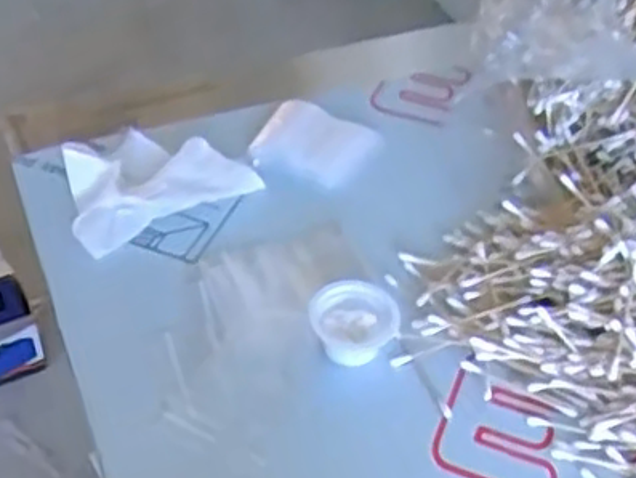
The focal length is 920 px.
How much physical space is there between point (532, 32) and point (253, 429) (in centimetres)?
34.1

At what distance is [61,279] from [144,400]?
12.3 cm

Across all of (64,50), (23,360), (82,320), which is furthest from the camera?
(64,50)

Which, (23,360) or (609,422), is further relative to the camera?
(23,360)

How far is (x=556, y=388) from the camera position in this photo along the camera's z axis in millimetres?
545

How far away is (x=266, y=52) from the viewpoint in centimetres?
177.9

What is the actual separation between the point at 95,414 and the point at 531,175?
1.151ft

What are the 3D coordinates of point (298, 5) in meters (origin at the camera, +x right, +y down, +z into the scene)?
(-0.038, -0.456, 1.809)

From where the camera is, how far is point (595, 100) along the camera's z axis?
0.66m

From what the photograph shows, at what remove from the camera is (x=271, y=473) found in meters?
0.52

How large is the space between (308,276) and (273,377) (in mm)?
79

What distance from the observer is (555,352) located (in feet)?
1.83

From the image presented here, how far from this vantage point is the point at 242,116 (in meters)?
0.75

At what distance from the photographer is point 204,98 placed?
767 mm

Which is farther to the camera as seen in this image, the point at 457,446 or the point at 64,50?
the point at 64,50

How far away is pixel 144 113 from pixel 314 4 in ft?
3.72

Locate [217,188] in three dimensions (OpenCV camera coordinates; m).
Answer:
(-0.072, -0.036, 0.659)

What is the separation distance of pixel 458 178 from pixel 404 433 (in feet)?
0.81

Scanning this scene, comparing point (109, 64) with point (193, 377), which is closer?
point (193, 377)

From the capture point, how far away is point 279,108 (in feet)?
2.43

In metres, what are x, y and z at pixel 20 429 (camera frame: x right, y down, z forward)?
(-0.346, 0.221, 1.056)

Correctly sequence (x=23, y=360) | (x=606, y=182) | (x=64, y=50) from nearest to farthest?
(x=606, y=182)
(x=23, y=360)
(x=64, y=50)

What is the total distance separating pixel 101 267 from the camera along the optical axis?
627mm
